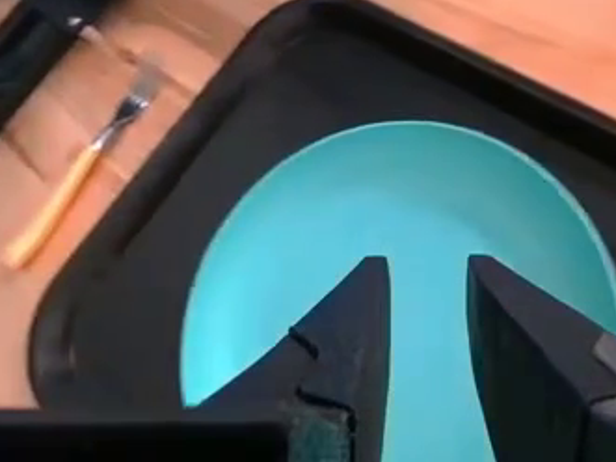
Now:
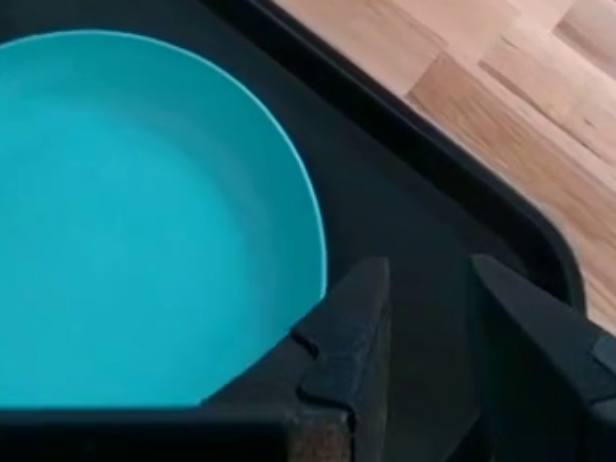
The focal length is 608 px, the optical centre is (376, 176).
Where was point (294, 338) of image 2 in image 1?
on the gripper
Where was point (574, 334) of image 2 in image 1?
on the gripper
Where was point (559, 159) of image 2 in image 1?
out of view
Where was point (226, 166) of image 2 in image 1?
[502, 225]
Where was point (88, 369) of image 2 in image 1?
[399, 422]
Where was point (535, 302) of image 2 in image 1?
on the gripper
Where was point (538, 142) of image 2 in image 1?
out of view
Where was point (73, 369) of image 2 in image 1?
[386, 423]
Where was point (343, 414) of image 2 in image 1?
on the gripper
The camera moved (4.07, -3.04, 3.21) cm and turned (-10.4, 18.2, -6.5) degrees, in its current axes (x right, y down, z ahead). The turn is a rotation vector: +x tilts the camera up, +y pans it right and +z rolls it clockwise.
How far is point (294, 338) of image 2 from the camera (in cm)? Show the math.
In image 1: it moves with the camera, so can't triangulate
Estimated depth ≈ 7.3 cm
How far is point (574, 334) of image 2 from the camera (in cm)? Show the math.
In image 1: it moves with the camera, so can't triangulate
Estimated depth ≈ 7.5 cm
